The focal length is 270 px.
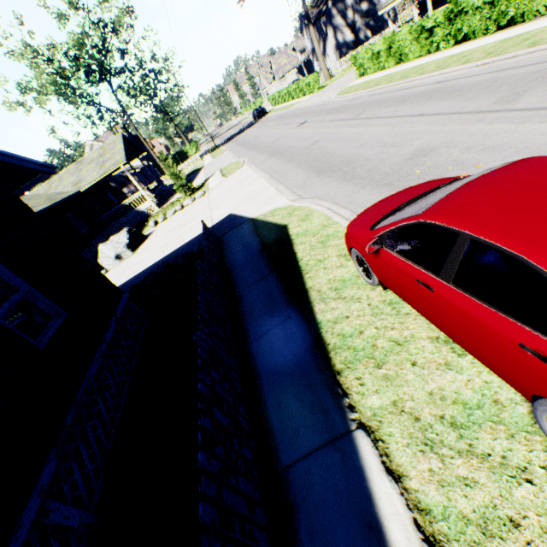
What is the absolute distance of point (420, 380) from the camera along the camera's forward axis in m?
3.13

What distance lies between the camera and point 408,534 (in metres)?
2.29

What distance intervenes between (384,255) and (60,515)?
5420 millimetres

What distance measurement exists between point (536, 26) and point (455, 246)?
48.5 ft

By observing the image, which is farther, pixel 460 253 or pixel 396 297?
pixel 396 297

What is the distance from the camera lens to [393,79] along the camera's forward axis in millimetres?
16234

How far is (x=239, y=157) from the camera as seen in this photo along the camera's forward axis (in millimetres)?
23906

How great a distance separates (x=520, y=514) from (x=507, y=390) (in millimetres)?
999

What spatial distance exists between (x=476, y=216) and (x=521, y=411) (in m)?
1.84

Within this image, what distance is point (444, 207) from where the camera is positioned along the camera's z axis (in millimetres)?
2729

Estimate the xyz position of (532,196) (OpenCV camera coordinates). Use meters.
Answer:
(2.13, -0.64, 2.25)

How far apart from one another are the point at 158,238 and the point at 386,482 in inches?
623

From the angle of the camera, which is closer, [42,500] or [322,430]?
[322,430]

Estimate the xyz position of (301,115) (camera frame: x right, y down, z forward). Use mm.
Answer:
(2485, -14108, 24469)

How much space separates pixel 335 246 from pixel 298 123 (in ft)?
64.6

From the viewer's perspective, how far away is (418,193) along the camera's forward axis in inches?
163

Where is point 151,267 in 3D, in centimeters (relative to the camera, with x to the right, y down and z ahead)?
(-545, -29, 1223)

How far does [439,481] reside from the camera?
2.43 metres

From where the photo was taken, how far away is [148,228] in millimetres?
20125

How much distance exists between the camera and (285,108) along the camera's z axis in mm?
37000

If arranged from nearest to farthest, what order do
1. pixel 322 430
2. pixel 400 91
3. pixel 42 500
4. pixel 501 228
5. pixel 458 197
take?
pixel 501 228 → pixel 458 197 → pixel 322 430 → pixel 42 500 → pixel 400 91

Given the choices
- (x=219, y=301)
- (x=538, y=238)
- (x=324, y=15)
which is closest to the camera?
(x=538, y=238)

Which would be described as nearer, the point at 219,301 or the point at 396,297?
the point at 396,297
